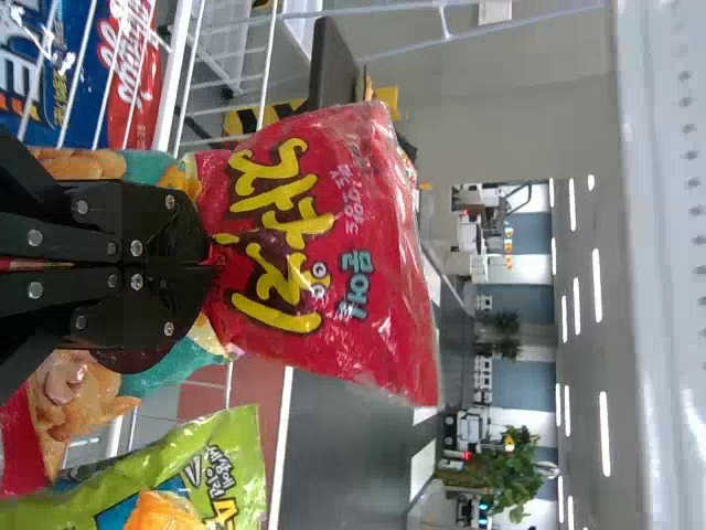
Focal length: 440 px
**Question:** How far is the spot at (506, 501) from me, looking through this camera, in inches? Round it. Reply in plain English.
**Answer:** In camera coordinates, the spot at (506, 501) has a depth of 268 in.

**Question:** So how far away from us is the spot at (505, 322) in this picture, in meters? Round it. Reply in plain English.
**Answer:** In this image, the depth of the spot at (505, 322) is roughly 11.51 m.

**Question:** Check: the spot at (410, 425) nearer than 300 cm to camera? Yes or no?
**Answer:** No.

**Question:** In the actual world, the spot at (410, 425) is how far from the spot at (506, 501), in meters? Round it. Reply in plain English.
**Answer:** The actual distance between the spot at (410, 425) and the spot at (506, 501) is close to 2.72 m.

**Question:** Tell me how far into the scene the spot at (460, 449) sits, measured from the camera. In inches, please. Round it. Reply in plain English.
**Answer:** The camera sees the spot at (460, 449) at a depth of 308 in.

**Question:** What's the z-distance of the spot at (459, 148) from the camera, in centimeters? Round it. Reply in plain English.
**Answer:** The estimated depth of the spot at (459, 148) from the camera is 196 cm.

